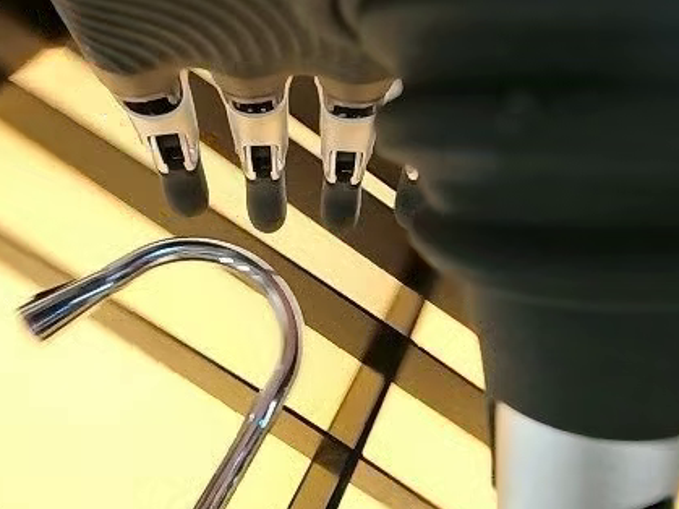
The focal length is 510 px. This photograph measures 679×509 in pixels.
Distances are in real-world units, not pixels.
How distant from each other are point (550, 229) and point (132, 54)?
8.2 centimetres

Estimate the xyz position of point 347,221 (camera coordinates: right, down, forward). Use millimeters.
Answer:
(3, -14, 227)

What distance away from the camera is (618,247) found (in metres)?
0.066

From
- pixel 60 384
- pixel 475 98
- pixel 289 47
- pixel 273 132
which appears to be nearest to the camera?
pixel 475 98

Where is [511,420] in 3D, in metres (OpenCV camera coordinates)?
(0.029, 0.028, 0.084)

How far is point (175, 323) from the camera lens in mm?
641

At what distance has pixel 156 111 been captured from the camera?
0.499ft

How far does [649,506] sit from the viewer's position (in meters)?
0.079

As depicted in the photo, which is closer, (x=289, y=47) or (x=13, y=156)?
(x=289, y=47)

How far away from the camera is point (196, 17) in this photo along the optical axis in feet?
0.295

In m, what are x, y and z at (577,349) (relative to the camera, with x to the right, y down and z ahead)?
(0.033, 0.014, 0.073)

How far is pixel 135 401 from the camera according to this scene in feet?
1.901

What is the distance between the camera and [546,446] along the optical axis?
0.081m

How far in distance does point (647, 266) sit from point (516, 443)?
3.7 cm

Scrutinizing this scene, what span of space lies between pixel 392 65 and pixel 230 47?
0.120ft

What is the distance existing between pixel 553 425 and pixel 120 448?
1.932 feet

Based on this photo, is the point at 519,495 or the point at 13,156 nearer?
the point at 519,495

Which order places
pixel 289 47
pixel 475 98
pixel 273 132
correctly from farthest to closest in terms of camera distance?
1. pixel 273 132
2. pixel 289 47
3. pixel 475 98

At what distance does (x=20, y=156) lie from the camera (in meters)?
0.662

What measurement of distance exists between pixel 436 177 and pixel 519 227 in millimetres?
13

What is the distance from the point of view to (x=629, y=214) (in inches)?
2.55

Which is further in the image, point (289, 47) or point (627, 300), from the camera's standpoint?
point (289, 47)
